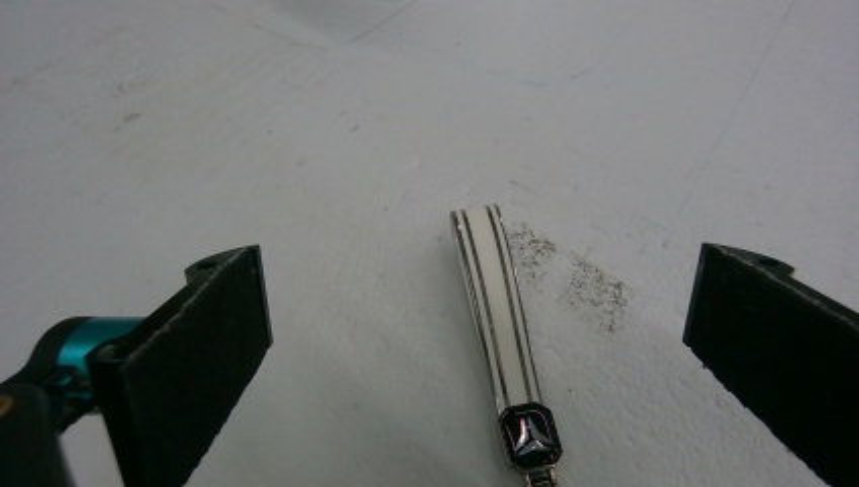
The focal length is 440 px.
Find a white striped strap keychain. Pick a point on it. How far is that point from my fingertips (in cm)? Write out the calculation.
Where the fingertips would meet: at (463, 277), depth ≈ 11.2 cm
White striped strap keychain: at (525, 423), depth ≈ 12.6 cm
Forward = object depth - fingertip depth = 12.6 - 11.2 = 1.4 cm
Right of the fingertips ≈ 1.9 cm
Down from the fingertips ≈ 4.3 cm
Straight-line distance = √(forward² + right² + down²) = √(1.4² + 1.9² + 4.3²) = 4.9 cm
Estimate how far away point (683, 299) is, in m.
0.15
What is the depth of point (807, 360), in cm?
6.6
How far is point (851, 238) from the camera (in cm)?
16.4
